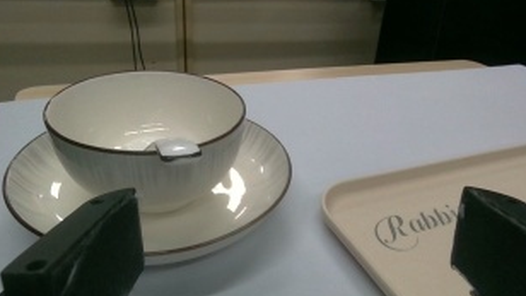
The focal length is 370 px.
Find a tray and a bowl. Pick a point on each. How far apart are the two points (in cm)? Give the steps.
Tray: at (390, 211), depth ≈ 27.1 cm
Bowl: at (144, 127), depth ≈ 26.5 cm
Offset in the image plane ≈ 18.8 cm
Depth offset = 27.1 - 26.5 = 0.6 cm
Straight-line distance = √(offset in the image plane² + depth offset²) = √(18.8² + 0.6²) = 18.8 cm
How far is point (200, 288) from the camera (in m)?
0.204
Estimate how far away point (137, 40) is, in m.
1.320
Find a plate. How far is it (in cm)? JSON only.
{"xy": [190, 231], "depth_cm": 23.1}
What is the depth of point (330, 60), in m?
1.749
